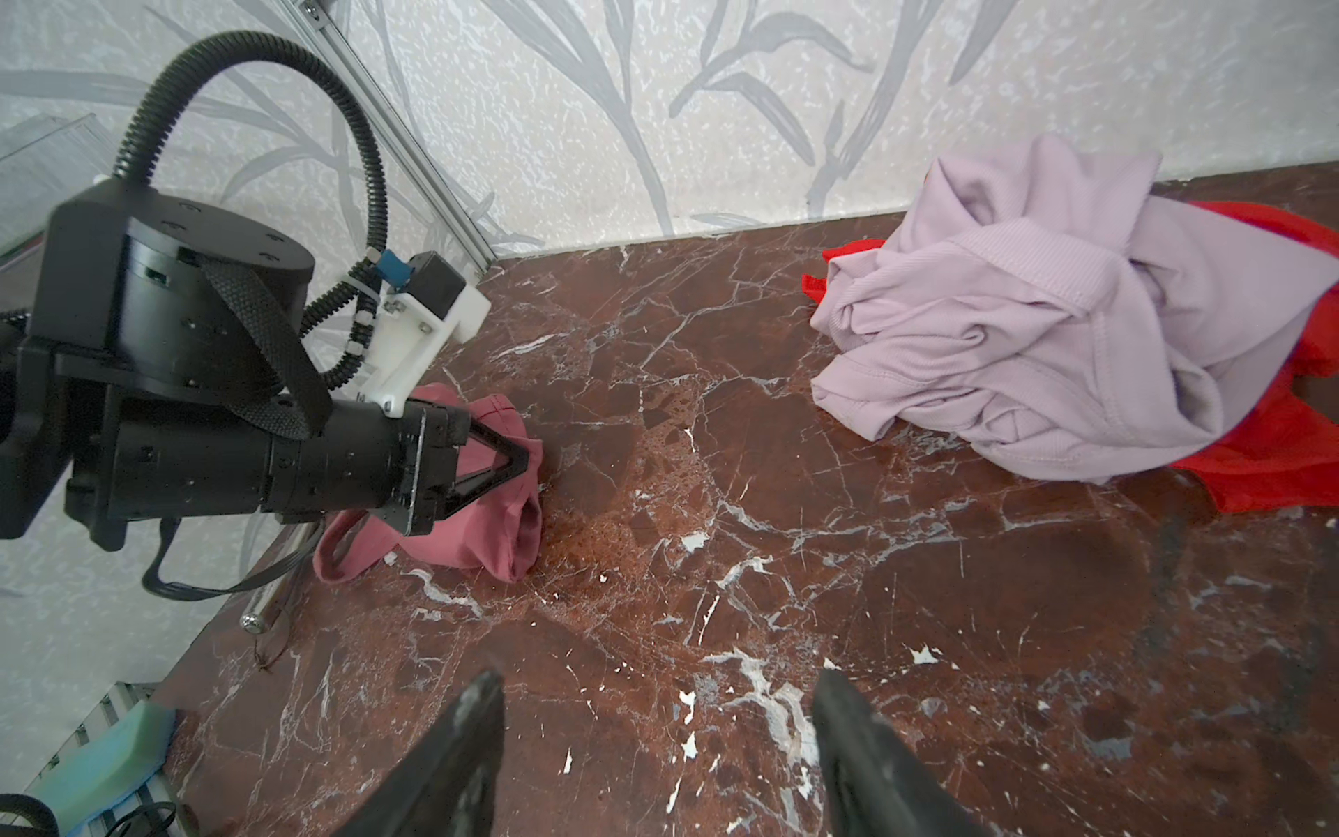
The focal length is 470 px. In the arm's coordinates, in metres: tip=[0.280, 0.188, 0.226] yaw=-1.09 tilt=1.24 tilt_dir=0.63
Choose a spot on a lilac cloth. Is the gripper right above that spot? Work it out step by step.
Lilac cloth: pixel (1067, 318)
Where the gripper would land: (819, 805)
Error right in the image ≈ 0.177 m
Error up in the image ≈ 0.165 m
Image right, in the arm's axes = (cos(yaw), sin(yaw)) = (cos(-1.09), sin(-1.09)) = (0.462, -0.887)
Image up, in the arm's axes = (-sin(yaw), cos(yaw)) = (0.887, 0.462)
Move = error right × image right + error up × image up = 0.177 × (0.462, -0.887) + 0.165 × (0.887, 0.462) = (0.228, -0.081) m
Goal = tip + move = (0.280, 0.188) + (0.228, -0.081) = (0.508, 0.107) m
Length of the move = √(0.228² + (-0.081)²) = 0.242 m
Lined up (within 0.02 m)? 0.242 ≥ 0.02, so no
